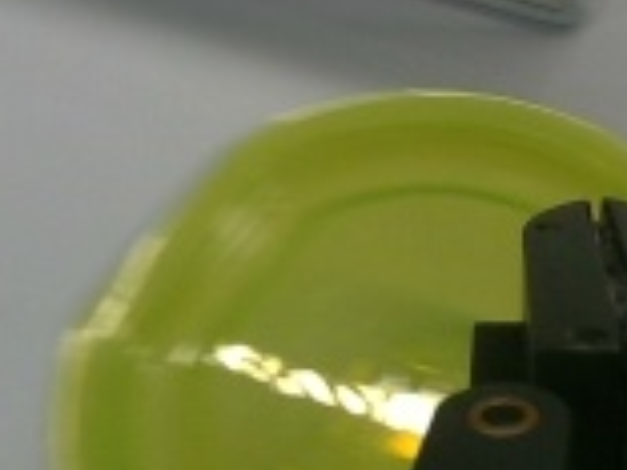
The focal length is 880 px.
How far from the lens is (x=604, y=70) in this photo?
23.6 cm

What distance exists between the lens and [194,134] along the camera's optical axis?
0.831 ft

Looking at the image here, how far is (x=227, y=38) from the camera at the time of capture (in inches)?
10.66

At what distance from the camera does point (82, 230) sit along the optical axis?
9.58 inches

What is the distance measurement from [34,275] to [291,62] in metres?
0.089

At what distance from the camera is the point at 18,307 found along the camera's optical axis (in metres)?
0.235

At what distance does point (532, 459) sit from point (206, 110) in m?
0.204

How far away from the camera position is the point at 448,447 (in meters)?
0.068

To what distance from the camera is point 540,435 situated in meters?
0.068

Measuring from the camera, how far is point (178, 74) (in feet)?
0.876

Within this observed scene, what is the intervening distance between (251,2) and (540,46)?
0.090m

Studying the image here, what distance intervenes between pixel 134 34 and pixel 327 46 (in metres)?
0.059

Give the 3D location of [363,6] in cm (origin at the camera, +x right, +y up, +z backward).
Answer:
(1.6, 6.9, -26.8)

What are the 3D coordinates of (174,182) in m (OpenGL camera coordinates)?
(-0.035, 0.014, -0.246)

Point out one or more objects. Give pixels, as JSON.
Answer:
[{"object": "round lime-green lid", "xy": [359, 391]}]
